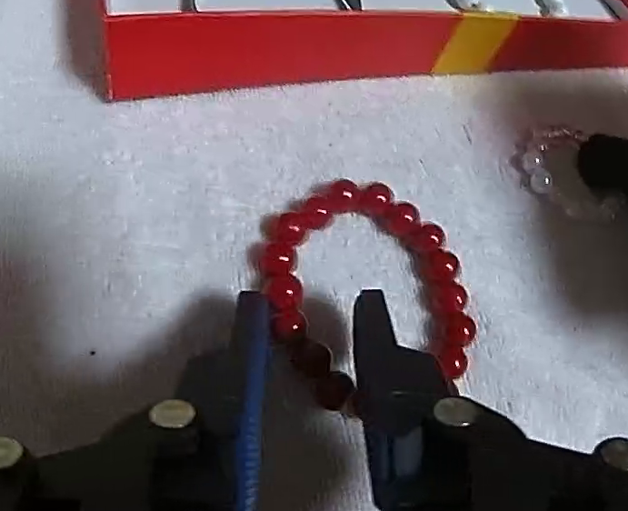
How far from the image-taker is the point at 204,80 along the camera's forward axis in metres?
0.163

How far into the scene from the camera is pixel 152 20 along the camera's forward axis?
0.136 m

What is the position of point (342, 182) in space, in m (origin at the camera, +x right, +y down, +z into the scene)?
(0.008, -0.021, 0.158)

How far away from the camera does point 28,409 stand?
115 mm

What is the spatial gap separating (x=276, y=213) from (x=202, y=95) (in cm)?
4.8

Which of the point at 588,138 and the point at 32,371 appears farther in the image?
the point at 588,138

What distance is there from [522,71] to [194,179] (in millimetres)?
140

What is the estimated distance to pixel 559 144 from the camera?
19.0 cm

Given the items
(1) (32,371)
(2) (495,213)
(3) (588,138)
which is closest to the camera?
(1) (32,371)

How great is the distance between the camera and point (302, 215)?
151mm

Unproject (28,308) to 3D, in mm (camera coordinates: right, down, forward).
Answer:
(-70, 15, 126)

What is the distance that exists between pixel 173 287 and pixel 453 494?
8.7 centimetres

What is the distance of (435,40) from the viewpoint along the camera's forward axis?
6.90 inches

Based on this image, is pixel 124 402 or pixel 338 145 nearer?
pixel 124 402

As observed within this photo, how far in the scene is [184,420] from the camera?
81mm

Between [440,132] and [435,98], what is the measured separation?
16 mm

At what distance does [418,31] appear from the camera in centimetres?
16.9
